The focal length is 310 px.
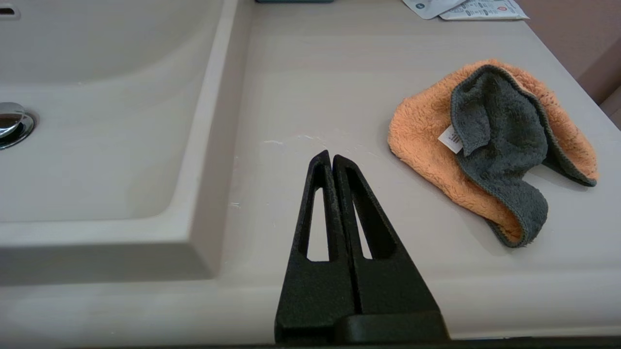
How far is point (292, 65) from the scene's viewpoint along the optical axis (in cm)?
33.5

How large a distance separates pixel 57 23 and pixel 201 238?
0.359 m

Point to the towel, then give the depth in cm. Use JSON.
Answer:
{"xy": [490, 145], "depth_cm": 24.9}

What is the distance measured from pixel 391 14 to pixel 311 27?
103mm

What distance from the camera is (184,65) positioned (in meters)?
0.359

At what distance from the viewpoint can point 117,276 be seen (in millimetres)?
208

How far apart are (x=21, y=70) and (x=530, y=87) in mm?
579

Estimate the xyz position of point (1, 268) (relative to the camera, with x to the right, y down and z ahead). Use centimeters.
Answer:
(-19.5, 5.9, 19.3)

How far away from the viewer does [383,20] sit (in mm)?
378

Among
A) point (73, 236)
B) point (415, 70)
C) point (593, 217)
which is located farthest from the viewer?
point (415, 70)

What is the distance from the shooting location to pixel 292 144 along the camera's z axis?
0.279 m

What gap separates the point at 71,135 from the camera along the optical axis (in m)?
0.353

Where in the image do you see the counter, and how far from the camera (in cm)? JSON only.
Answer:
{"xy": [329, 87], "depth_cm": 31.6}

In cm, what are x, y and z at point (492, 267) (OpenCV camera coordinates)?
(12.8, 6.5, 21.7)

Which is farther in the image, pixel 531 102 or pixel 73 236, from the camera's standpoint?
pixel 531 102

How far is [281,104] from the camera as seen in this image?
0.304 metres

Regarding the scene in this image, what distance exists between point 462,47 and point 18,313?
1.488 feet

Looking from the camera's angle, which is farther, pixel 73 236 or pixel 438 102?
pixel 438 102

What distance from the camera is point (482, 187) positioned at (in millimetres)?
228
